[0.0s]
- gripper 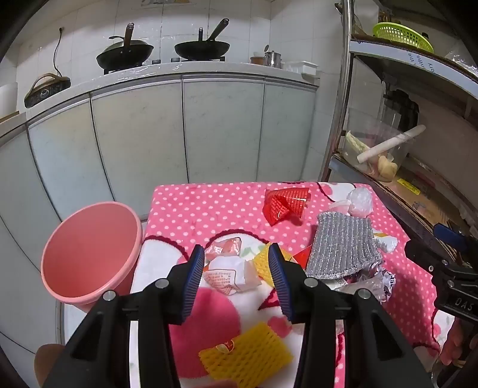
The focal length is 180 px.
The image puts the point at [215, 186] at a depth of 0.36 m.
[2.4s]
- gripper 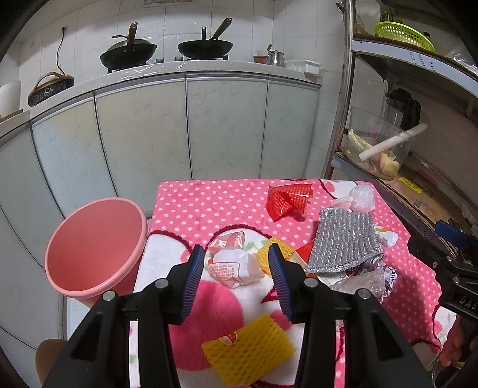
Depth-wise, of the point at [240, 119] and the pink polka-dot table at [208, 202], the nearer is the pink polka-dot table at [208, 202].
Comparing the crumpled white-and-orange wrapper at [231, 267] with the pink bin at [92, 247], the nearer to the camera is the crumpled white-and-orange wrapper.
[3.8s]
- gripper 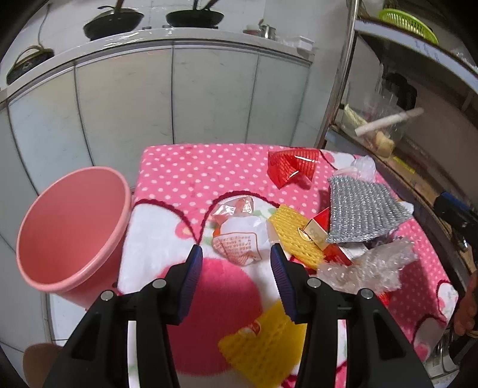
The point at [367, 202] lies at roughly 0.17 m from the camera.
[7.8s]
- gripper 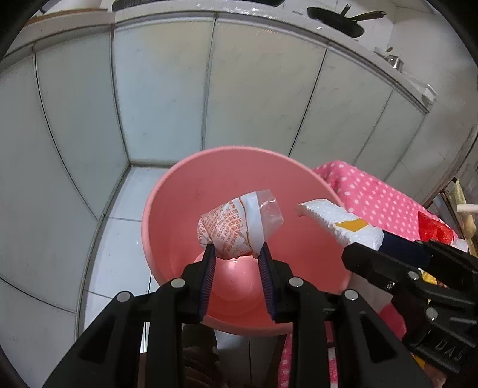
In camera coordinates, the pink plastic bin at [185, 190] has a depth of 0.23 m.
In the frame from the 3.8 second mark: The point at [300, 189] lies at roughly 0.27 m from the camera.
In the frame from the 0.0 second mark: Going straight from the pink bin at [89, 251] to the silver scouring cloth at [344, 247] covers 0.47 m.
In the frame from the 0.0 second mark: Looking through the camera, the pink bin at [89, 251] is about 0.31 m away.
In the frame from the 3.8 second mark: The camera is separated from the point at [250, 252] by 0.15 m.
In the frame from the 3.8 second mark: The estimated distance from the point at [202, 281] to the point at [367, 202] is 0.19 m.
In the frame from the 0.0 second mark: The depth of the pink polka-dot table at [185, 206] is 0.31 m.
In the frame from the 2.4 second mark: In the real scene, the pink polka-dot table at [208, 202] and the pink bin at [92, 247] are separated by 0.30 m, point to point.
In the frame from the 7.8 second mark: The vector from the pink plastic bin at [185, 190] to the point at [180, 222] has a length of 0.04 m.
